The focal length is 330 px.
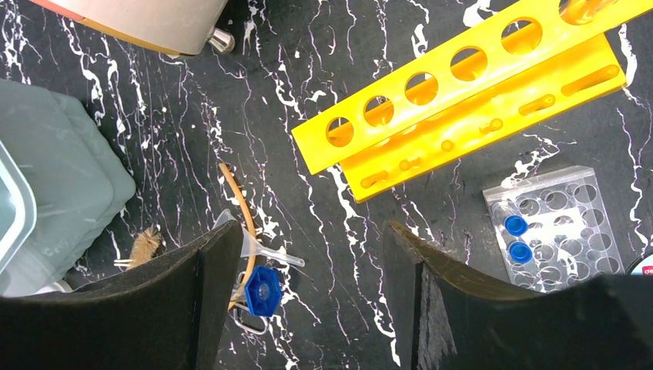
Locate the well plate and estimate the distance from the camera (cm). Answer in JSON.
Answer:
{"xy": [554, 227], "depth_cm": 26.6}

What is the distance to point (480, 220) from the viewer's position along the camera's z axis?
0.304m

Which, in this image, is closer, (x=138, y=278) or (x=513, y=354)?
(x=513, y=354)

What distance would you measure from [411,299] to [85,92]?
533 mm

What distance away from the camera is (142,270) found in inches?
3.53

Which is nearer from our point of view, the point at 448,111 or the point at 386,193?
the point at 448,111

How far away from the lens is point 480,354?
0.200 ft

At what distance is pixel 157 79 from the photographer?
410mm

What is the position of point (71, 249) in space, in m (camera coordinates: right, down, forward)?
(-0.340, 0.081, 0.440)

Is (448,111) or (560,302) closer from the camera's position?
(560,302)

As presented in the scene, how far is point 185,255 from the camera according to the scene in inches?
3.90

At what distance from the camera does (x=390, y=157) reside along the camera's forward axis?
0.311 m

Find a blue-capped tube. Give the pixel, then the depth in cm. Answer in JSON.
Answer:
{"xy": [516, 225], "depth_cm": 22.1}

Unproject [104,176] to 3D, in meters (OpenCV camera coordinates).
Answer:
(-0.268, -0.015, 0.399)

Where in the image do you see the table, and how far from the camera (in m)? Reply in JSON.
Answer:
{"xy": [339, 309], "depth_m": 0.365}

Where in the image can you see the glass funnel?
(257, 247)

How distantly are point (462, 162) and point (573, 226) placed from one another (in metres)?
0.098

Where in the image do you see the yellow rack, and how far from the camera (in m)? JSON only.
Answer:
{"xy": [462, 92], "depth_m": 0.212}

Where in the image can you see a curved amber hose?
(246,216)

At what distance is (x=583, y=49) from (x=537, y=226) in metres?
0.139

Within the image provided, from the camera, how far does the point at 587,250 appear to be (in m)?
0.261

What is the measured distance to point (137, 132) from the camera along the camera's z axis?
43.2cm

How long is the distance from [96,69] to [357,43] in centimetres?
36.1
